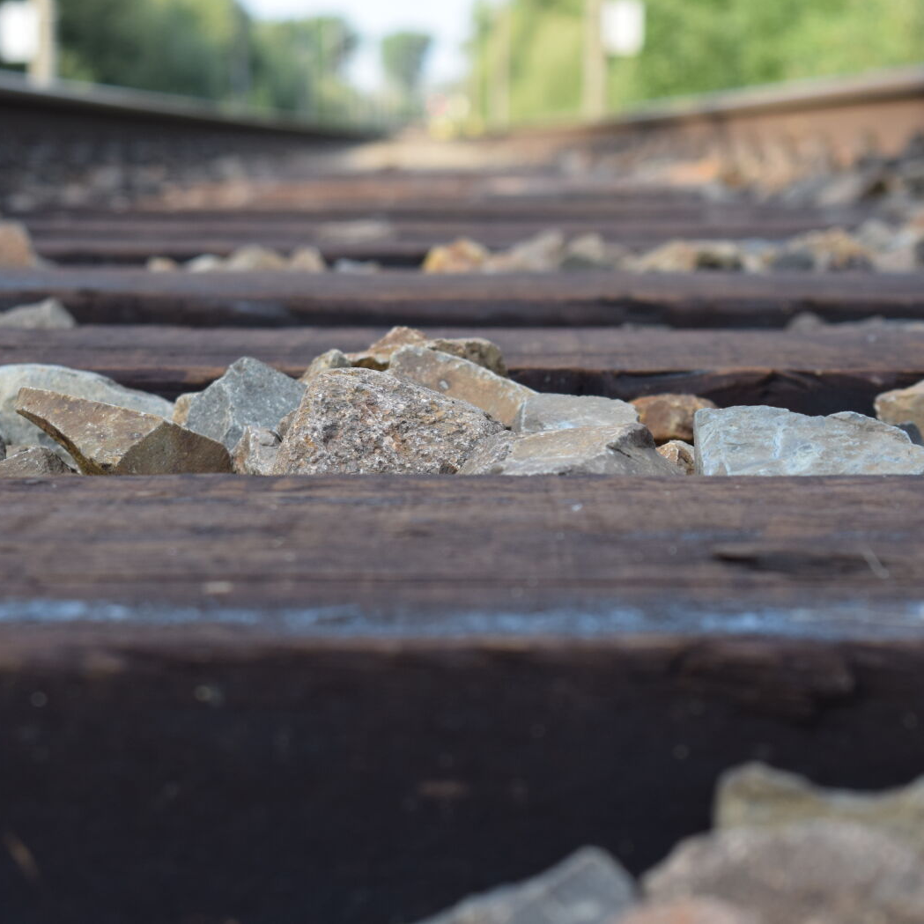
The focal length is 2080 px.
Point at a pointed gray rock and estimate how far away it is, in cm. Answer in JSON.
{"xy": [806, 445], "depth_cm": 51.9}
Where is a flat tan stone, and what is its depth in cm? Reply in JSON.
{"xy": [120, 437], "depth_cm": 53.2}
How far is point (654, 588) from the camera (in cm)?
40.9
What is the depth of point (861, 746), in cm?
39.1
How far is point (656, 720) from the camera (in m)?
0.392
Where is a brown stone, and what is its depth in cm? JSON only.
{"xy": [380, 425], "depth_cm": 52.3}
